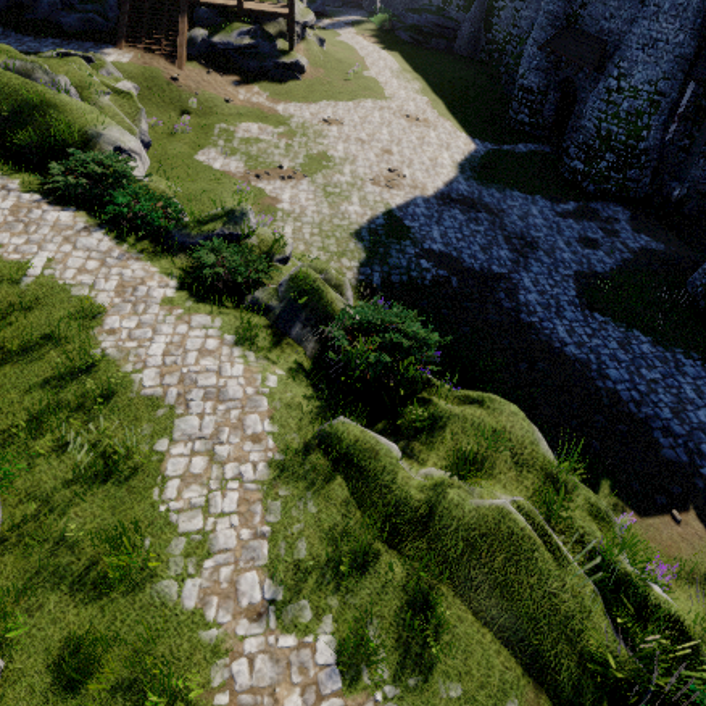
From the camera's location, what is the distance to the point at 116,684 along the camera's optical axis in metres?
6.66

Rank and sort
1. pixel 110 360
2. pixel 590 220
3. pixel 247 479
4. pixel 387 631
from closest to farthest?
1. pixel 387 631
2. pixel 247 479
3. pixel 110 360
4. pixel 590 220

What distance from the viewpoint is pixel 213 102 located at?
2660cm

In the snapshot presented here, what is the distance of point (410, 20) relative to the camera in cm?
4876

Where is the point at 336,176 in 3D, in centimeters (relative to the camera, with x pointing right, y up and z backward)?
(-69, 788, -2220)

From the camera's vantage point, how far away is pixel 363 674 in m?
6.85

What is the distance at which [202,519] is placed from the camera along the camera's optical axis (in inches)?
321

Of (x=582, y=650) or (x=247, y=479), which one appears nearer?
(x=582, y=650)

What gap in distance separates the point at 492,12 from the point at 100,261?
45116mm

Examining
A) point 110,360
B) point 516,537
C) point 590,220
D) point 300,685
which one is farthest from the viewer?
point 590,220

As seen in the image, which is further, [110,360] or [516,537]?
[110,360]

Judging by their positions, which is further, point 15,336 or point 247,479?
point 15,336

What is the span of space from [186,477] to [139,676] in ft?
8.61

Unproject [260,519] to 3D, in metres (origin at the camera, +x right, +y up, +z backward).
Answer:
(-1.33, -2.42, -8.21)

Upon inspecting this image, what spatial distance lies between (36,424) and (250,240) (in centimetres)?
704

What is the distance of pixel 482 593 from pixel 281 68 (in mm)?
32021

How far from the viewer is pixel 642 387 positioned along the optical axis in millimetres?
14267

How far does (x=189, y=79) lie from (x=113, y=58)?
11.8 feet

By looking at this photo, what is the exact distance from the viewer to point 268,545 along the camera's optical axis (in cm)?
793

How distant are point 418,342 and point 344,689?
6.08 m

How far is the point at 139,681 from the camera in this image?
669 centimetres

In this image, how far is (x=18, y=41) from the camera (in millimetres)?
25917

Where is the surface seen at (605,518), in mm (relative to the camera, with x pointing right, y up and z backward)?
(4211, -2695, -8520)
